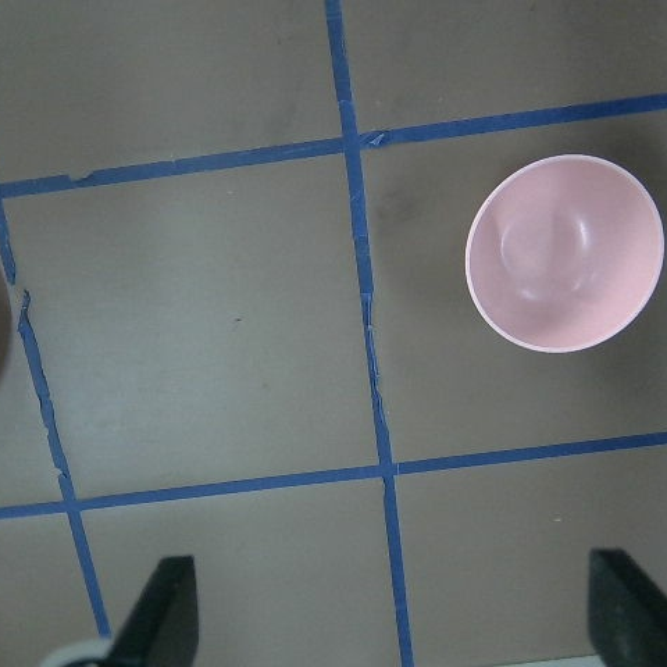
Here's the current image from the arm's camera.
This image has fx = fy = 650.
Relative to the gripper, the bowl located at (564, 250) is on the right.
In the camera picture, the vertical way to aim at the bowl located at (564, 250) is up.
